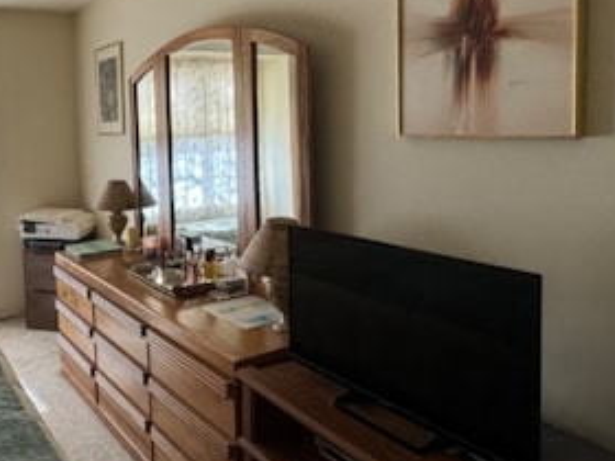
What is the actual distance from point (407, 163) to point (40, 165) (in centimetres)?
327

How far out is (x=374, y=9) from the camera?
197 cm

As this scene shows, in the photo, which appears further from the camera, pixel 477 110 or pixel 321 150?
pixel 321 150

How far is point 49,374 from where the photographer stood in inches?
128

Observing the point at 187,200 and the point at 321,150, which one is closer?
the point at 321,150

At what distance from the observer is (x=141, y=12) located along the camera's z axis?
318cm

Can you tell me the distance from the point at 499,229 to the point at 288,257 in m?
0.60

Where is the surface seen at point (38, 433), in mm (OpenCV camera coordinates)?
(-748, 559, 1496)

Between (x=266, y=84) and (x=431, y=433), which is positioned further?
(x=266, y=84)

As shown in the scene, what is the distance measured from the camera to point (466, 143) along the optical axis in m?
1.81

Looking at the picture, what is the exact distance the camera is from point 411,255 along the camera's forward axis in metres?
1.49

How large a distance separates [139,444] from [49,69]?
3.01 m

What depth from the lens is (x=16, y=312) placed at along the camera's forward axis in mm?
4215

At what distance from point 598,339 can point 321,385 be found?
0.69 m

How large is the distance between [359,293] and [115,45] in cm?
272

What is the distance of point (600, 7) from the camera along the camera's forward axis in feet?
4.95

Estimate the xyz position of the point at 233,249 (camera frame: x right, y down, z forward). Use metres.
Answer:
(-0.37, 0.08, 2.62)

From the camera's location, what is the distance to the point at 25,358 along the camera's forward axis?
3.44 metres

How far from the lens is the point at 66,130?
4.22m

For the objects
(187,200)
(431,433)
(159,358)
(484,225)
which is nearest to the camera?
(431,433)

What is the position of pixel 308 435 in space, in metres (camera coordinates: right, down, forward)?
(-0.03, 0.62, 1.91)

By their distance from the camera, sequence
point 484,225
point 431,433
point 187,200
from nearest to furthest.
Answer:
point 431,433 → point 484,225 → point 187,200

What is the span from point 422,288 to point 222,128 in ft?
4.45
